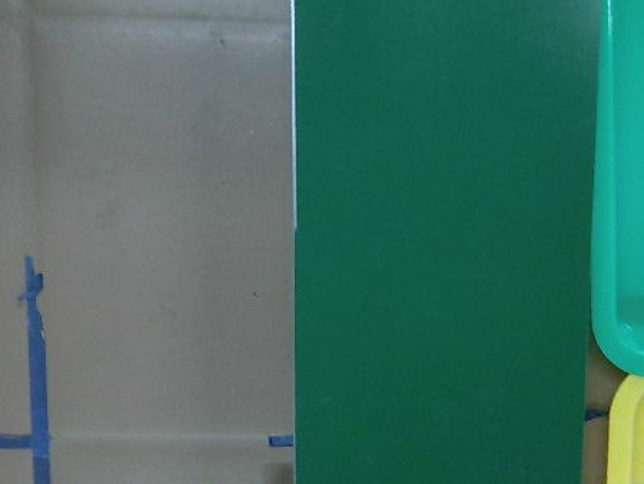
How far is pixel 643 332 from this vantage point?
381 mm

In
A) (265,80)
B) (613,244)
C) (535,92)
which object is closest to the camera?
(535,92)

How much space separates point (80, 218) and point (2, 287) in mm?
63

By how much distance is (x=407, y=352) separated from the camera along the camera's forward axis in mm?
325

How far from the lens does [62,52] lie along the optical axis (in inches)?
15.50

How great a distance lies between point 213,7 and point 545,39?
0.618ft

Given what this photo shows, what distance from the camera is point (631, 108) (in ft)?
1.24

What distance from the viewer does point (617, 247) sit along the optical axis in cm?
38.4

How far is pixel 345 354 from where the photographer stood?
0.33 metres

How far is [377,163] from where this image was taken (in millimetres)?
318

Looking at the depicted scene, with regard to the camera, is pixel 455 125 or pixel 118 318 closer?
pixel 455 125

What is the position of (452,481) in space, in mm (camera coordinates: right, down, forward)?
(67, 122, 330)

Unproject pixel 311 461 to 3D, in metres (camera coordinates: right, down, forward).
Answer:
(-0.005, 0.110, 0.331)

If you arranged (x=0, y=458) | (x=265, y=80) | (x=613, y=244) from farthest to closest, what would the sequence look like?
(x=0, y=458)
(x=265, y=80)
(x=613, y=244)

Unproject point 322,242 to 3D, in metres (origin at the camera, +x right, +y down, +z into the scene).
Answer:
(0.000, 0.000, 0.322)

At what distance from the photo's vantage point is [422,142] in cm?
31.6

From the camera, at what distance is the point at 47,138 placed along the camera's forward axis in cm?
39.8

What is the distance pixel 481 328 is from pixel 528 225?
0.184 feet

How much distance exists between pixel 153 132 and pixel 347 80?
13.6 cm

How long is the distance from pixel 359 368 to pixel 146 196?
166 millimetres

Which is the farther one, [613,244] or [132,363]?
[132,363]

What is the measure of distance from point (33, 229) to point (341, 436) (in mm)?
219
